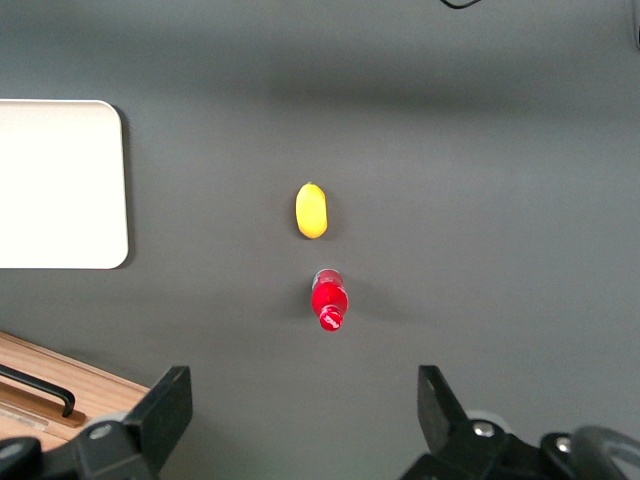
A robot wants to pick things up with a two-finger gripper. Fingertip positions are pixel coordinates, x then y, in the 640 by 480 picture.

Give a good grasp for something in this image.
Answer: [[291, 211], [331, 209]]

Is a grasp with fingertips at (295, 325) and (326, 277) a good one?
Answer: No

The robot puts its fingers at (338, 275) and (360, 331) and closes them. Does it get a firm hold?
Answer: No

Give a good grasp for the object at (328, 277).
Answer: [[311, 295], [356, 317]]

